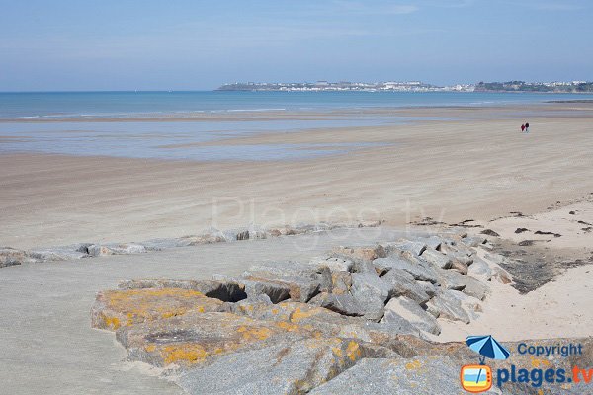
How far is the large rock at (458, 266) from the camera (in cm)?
1106.2
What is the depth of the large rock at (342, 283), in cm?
865.6
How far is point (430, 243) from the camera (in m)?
11.719
